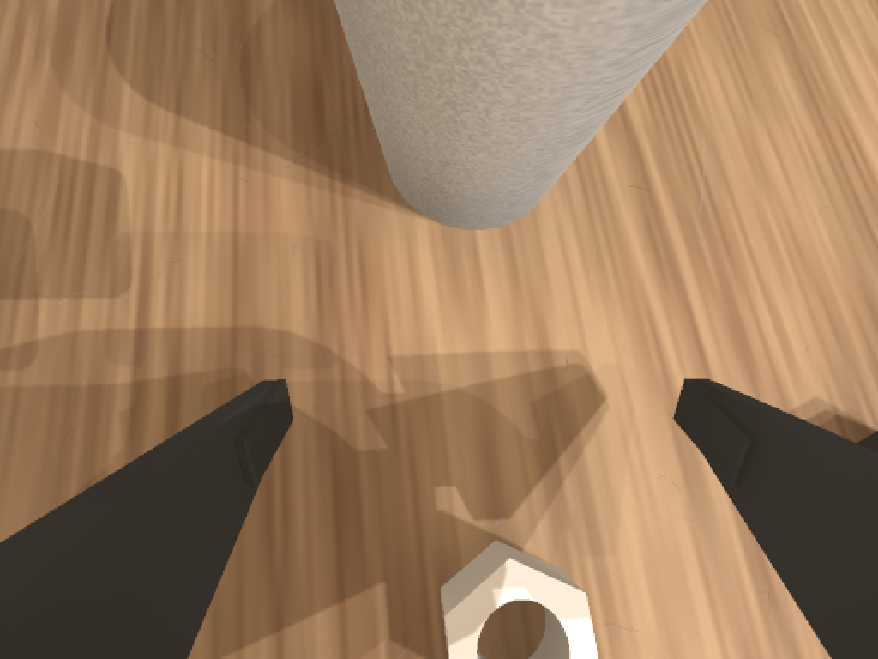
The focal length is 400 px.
* **left or right from the fingertips to the point at (367, 191):** left
* **forward TCP travel left to the point at (367, 191) (meters):** 0.055
* **pre-approach end effector alignment for the point at (875, 115) (meters):** right: 0.155, then up: 0.069
* **the nut lateral displacement relative to the gripper (meters):** right: 0.006
* **offset from gripper axis to the point at (146, 91) (meters):** left: 0.112, then up: 0.075
* **fingertip plane to the point at (146, 91) (meters):** 0.073
